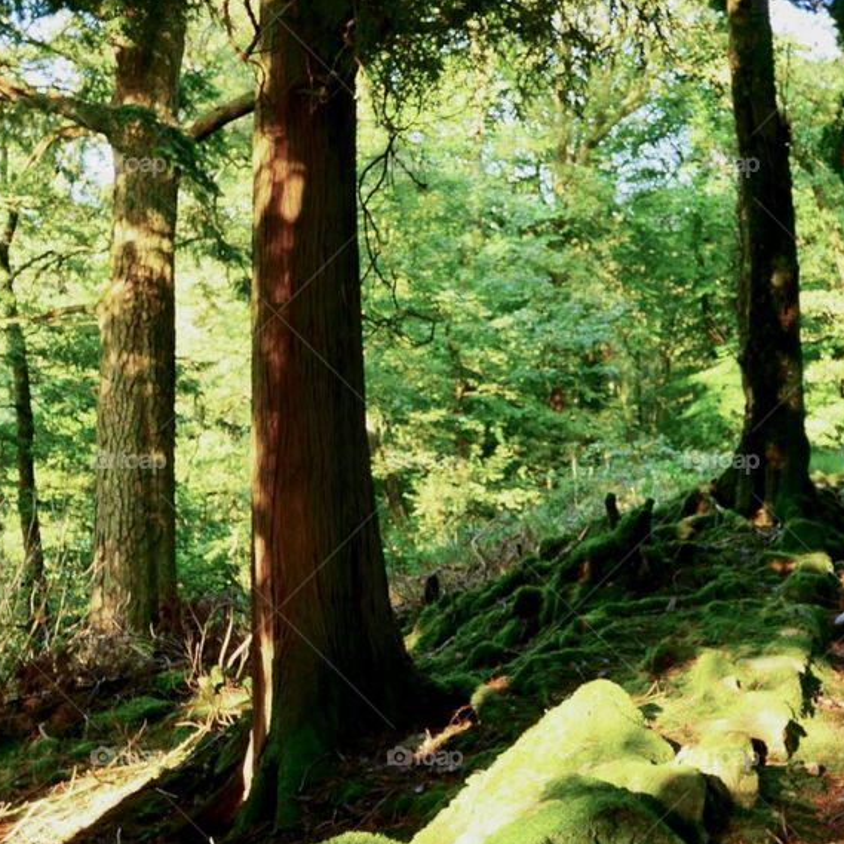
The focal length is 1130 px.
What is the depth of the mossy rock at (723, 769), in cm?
405.1
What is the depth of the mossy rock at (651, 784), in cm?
366.2
